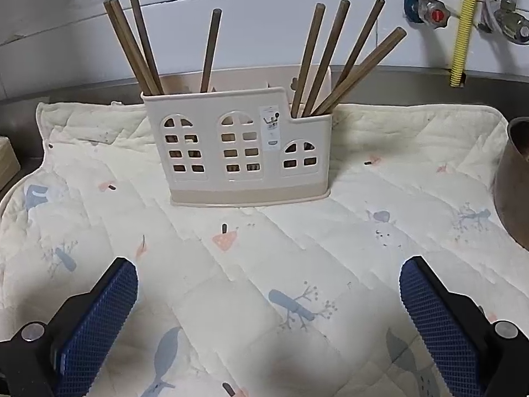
At a constant speed, which of the yellow hose at x=459, y=46 or the wooden chopstick at x=391, y=41 would the camera reach sooner if heading straight for it? the wooden chopstick
In a re-render with exponential distance fog, which would show stronger contrast, the wooden chopstick at x=391, y=41 or the yellow hose at x=459, y=46? the wooden chopstick
